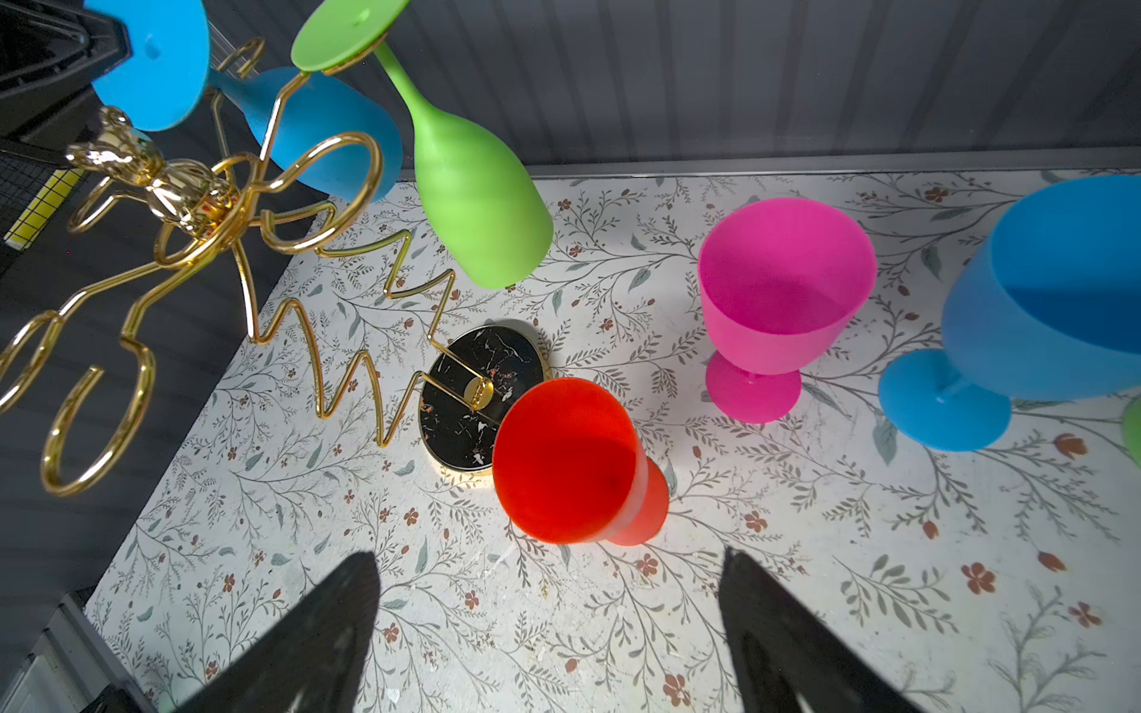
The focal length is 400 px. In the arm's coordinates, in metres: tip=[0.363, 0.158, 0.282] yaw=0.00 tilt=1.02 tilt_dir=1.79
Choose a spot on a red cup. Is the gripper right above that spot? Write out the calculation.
Red cup: at (564, 426)
Spot straight below the gripper: (662, 582)
Offset right in the image: about -0.039 m
Offset up in the image: about 0.086 m
Image right, in the arm's axes = (cos(yaw), sin(yaw)) = (cos(0.00), sin(0.00)) = (1.000, 0.000)
Image up, in the arm's axes = (-sin(yaw), cos(yaw)) = (0.000, 1.000)
Move = offset right * image right + offset up * image up = -0.039 * (1.000, 0.000) + 0.086 * (0.000, 1.000) = (-0.039, 0.086) m
Goal = tip + move = (0.363, 0.158) + (-0.039, 0.086) = (0.324, 0.244) m
Distance to move = sqrt((-0.039)^2 + 0.086^2) = 0.094 m
Lined up (within 0.02 m)? 0.094 >= 0.02, so no
